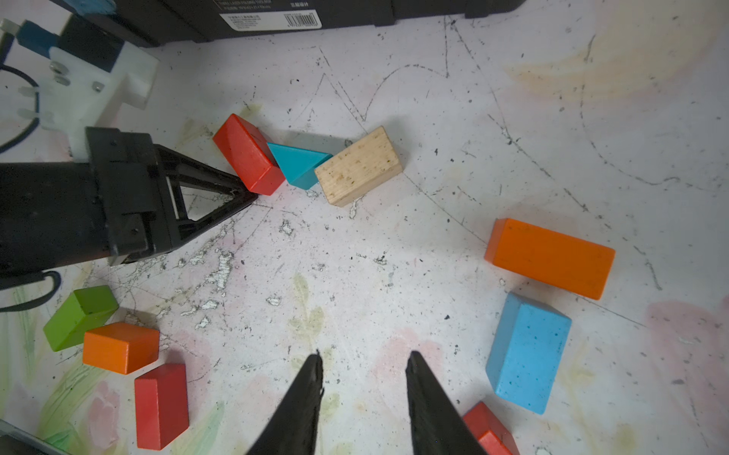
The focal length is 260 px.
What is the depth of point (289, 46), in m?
0.238
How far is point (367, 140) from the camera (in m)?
0.186
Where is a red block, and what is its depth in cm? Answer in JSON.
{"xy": [249, 154], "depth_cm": 20.9}
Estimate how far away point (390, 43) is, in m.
0.214
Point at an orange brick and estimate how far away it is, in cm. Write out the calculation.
Location: (549, 258)
Endpoints: (541, 281), (557, 232)
Size in pixels = √((557 − 541)² + (281 − 232)²) = 52 px
Physical size ≈ 2.9 cm
Depth = focal length × physical size ÷ size in pixels = 260 × 2.9 ÷ 52 = 14.5 cm
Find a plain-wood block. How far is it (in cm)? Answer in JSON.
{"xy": [359, 165], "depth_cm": 18.7}
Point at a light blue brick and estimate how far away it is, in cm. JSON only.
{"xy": [528, 351], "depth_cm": 15.7}
